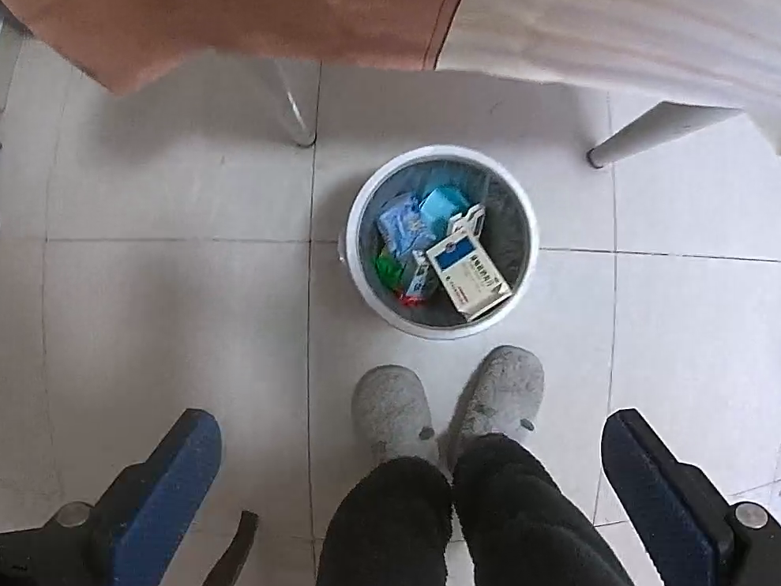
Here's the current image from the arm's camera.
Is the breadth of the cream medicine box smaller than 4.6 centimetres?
No

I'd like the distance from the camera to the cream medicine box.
63.9 centimetres

